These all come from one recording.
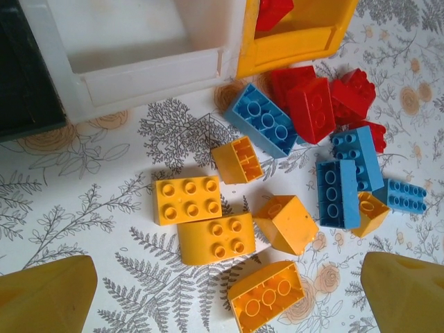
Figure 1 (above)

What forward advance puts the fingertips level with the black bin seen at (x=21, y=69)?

66 mm

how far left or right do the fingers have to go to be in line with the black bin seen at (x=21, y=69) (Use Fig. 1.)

left by 100 mm

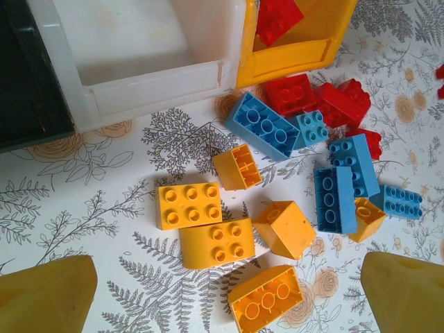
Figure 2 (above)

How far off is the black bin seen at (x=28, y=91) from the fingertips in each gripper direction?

left by 105 mm; up by 46 mm; forward by 73 mm

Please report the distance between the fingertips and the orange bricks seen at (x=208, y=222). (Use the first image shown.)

109 mm

